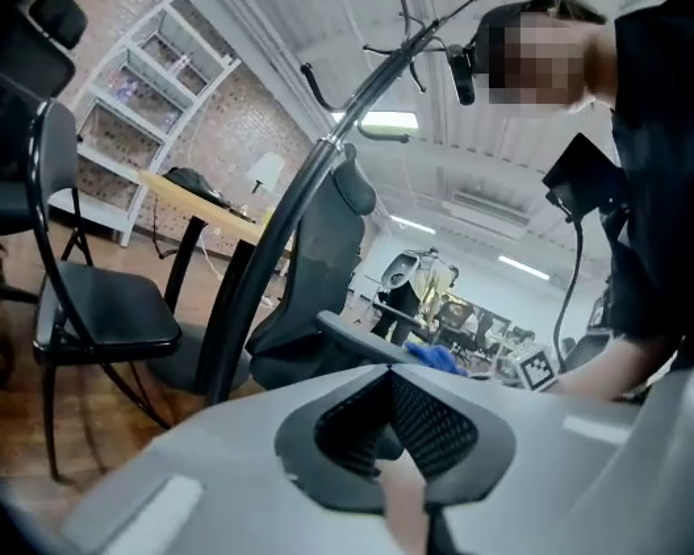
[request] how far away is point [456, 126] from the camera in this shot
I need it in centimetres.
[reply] 176.3
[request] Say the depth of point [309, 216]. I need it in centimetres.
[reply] 54.4
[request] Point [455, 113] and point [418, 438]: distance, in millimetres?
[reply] 2724
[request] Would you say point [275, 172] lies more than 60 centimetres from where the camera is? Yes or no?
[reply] Yes.
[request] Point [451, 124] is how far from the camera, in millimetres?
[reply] 1776
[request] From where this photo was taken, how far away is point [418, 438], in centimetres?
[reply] 7.7
